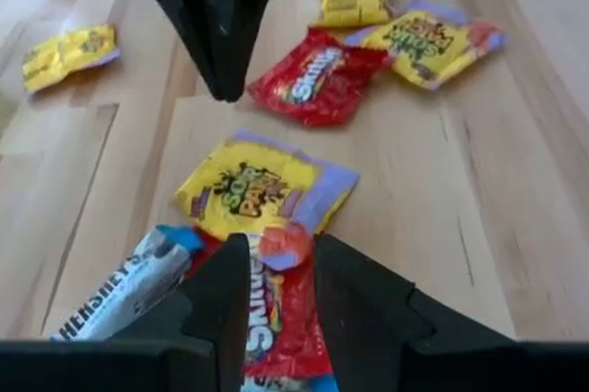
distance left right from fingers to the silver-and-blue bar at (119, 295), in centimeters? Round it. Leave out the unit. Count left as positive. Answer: +7
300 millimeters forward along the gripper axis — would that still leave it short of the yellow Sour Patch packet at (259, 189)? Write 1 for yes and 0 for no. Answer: 0
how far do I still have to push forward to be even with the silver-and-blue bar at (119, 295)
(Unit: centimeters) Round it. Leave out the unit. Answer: 7
